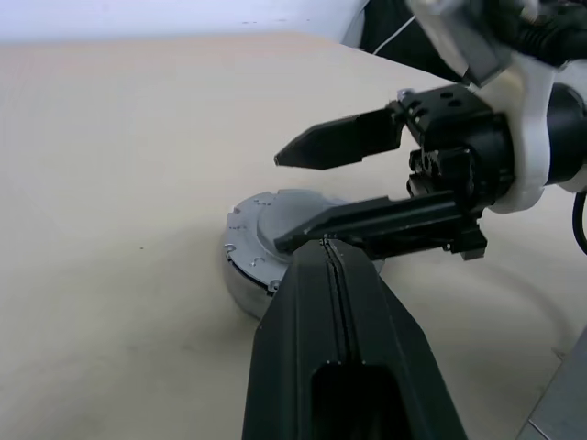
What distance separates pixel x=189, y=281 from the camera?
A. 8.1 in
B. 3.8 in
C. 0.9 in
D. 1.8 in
A
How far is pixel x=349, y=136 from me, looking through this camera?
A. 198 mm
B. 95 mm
A
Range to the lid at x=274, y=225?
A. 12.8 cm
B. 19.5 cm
B
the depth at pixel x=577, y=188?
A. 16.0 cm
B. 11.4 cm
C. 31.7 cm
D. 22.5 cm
A
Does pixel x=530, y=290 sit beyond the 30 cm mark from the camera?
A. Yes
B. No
B
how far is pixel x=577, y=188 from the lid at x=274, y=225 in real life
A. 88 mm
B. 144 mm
B
